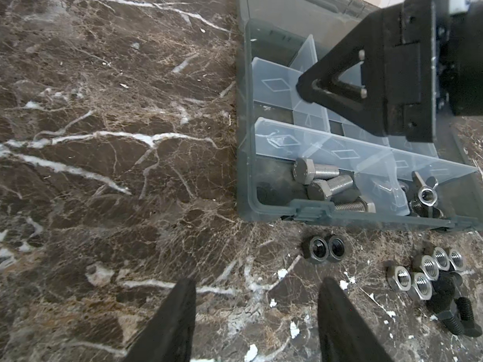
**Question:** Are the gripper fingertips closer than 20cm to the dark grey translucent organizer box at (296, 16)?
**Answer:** no

